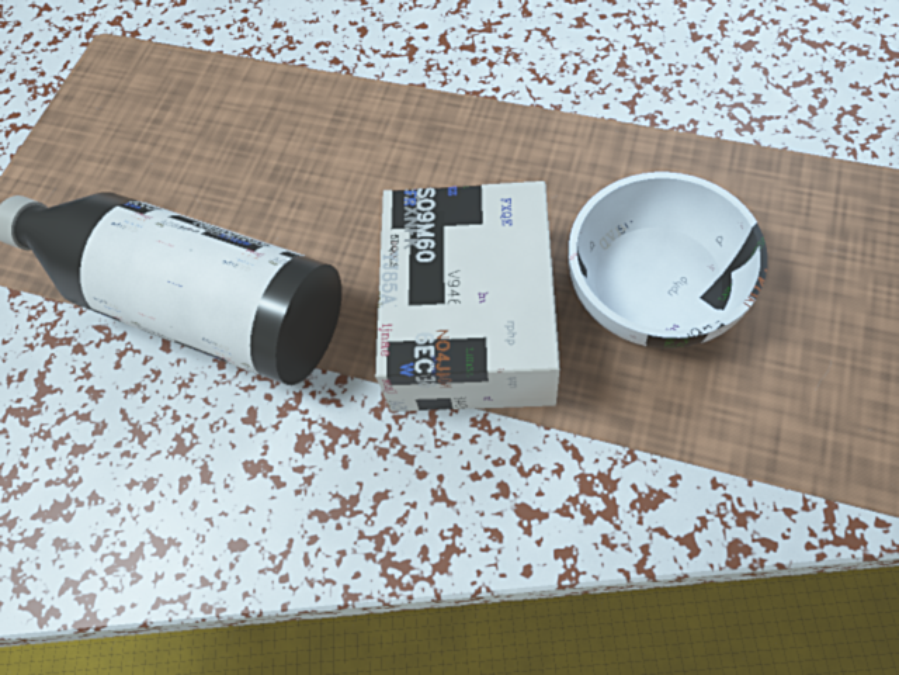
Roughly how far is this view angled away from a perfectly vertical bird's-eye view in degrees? 27
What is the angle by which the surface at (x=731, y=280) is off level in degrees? 49
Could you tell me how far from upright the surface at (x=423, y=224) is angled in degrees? 90
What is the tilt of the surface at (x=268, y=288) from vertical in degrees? 87
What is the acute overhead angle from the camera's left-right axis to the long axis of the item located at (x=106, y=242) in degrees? 23
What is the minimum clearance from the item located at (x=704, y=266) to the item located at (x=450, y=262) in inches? 0.4
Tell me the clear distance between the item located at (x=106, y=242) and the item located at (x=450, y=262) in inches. 1.0
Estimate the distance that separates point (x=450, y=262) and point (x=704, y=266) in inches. 5.9
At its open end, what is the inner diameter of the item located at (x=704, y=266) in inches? 3.8
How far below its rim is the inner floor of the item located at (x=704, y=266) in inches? 1.2
